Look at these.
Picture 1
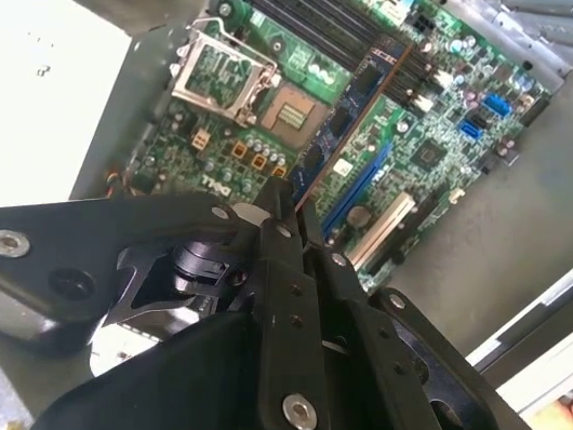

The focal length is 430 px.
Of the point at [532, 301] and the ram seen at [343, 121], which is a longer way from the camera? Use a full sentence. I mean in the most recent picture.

Measured from the camera, the farther of the point at [532, 301] and the ram seen at [343, 121] is the point at [532, 301].

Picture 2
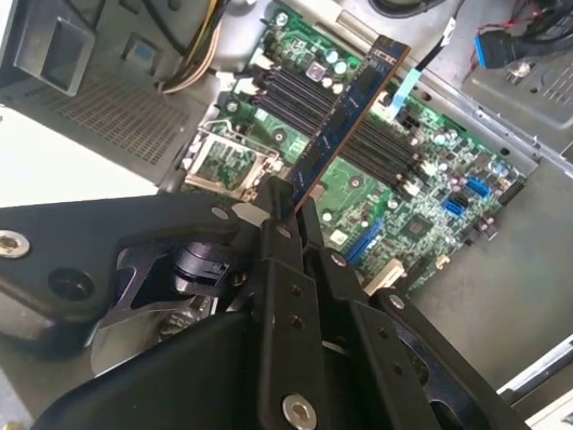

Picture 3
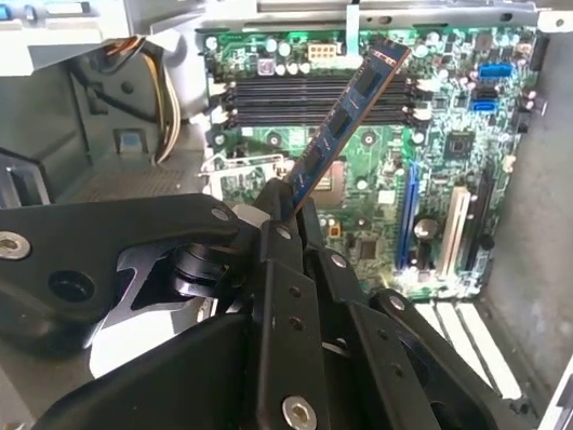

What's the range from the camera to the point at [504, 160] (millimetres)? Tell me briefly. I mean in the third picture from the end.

The camera depth at the point at [504, 160] is 341mm.

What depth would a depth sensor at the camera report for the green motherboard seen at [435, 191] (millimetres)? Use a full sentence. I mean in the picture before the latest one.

Relative to the camera, the green motherboard seen at [435, 191] sits at a depth of 366mm.

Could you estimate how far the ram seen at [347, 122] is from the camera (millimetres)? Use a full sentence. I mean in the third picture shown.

From the look of it, the ram seen at [347, 122] is 140mm from the camera.

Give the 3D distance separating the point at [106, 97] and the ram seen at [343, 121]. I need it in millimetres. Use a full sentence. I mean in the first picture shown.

distance from the point at [106, 97] to the ram seen at [343, 121] is roughly 109mm

